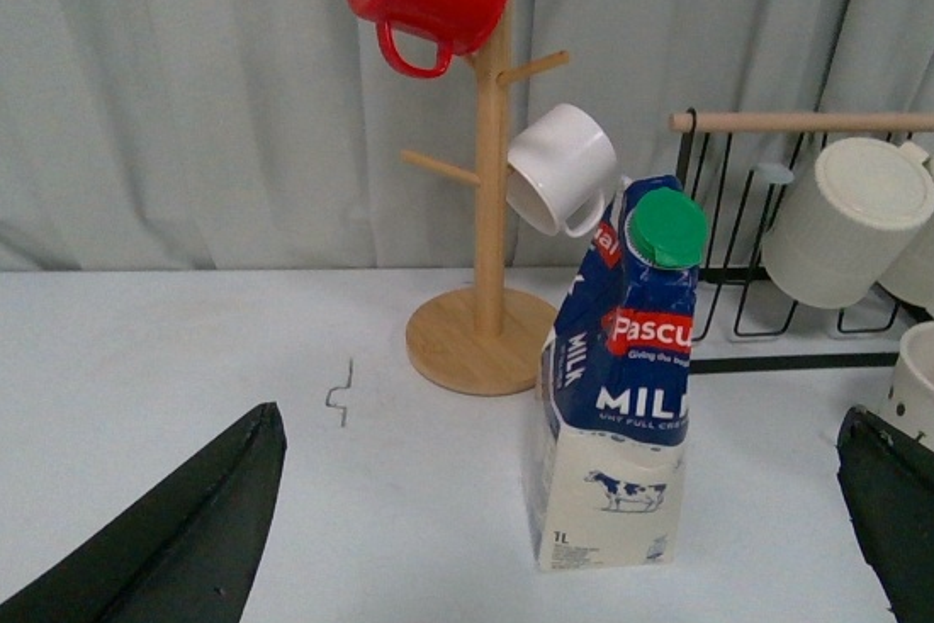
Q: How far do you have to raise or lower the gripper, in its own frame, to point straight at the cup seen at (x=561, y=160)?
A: The gripper should go 9.5 centimeters down.
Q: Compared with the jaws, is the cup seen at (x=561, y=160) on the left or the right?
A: Easy: right.
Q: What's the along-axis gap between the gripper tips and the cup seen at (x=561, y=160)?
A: The cup seen at (x=561, y=160) is 35.0 centimeters ahead.
